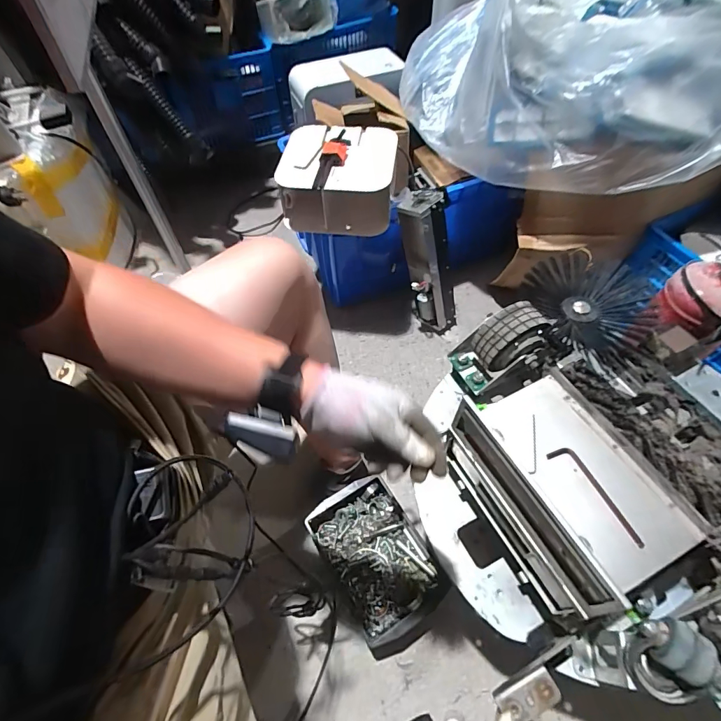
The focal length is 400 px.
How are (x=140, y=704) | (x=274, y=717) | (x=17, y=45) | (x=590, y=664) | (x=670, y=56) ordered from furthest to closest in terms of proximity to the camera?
(x=17, y=45) → (x=670, y=56) → (x=274, y=717) → (x=590, y=664) → (x=140, y=704)

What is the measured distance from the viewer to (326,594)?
29.69 inches

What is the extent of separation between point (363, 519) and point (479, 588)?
10.44 inches

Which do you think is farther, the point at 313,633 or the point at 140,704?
the point at 313,633

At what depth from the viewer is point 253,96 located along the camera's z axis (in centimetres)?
132.0

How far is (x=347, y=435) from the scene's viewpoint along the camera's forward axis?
1.236ft

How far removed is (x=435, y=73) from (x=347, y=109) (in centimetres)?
26.1

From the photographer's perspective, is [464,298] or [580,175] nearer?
[580,175]

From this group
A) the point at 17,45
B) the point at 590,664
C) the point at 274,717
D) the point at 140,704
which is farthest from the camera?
the point at 17,45

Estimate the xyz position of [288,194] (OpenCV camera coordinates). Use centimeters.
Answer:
(-15.6, -35.8, 85.7)

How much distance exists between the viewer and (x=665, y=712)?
0.667 metres

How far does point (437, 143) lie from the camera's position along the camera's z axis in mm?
1054

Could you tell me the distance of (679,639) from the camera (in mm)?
426

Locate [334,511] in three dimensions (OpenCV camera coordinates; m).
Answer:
(-0.053, 0.302, 0.811)

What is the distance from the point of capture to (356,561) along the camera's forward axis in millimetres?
753

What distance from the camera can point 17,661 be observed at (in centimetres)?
21.9

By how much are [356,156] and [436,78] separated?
37.6cm

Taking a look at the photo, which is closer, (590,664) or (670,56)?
(590,664)

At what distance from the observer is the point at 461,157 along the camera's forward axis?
96.3 cm

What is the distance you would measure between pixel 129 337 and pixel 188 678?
0.303 metres

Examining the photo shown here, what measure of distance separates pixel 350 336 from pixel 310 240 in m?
0.291

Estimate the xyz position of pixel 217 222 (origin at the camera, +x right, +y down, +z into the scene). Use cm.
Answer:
(-49.8, -48.1, 138.6)

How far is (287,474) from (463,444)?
560mm
